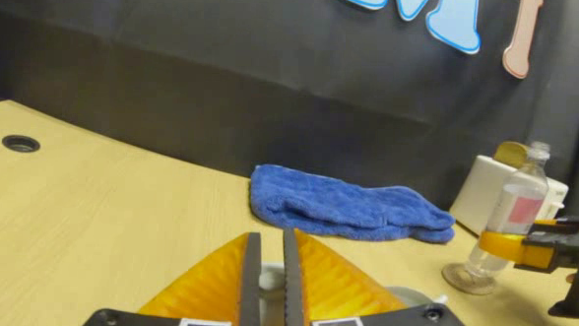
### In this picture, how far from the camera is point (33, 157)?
31.0 cm

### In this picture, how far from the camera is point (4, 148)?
28.6 cm

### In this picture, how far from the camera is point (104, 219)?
27.8 cm

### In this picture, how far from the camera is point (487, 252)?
31.8 cm

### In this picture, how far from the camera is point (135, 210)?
32.2 cm

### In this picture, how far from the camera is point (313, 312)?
9.0 cm

